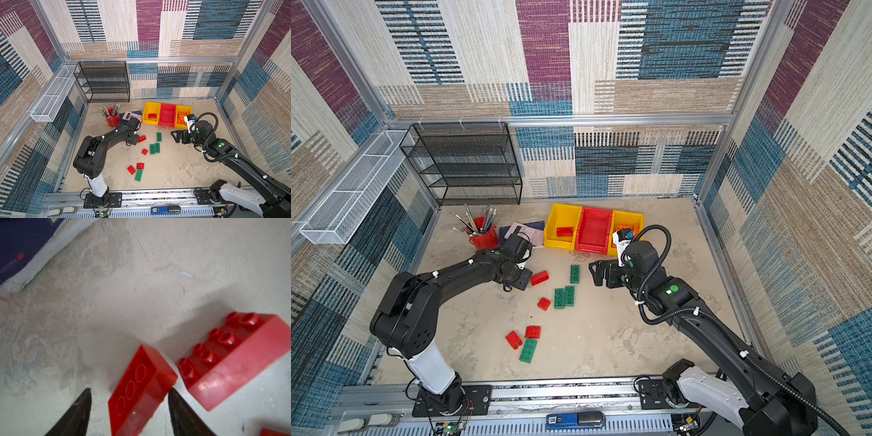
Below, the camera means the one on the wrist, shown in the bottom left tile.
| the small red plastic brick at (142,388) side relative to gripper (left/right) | right |
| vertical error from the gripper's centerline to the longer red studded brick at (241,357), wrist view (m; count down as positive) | -0.038 |
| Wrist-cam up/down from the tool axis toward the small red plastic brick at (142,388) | up |
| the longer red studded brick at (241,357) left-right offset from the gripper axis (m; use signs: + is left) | -0.068 |
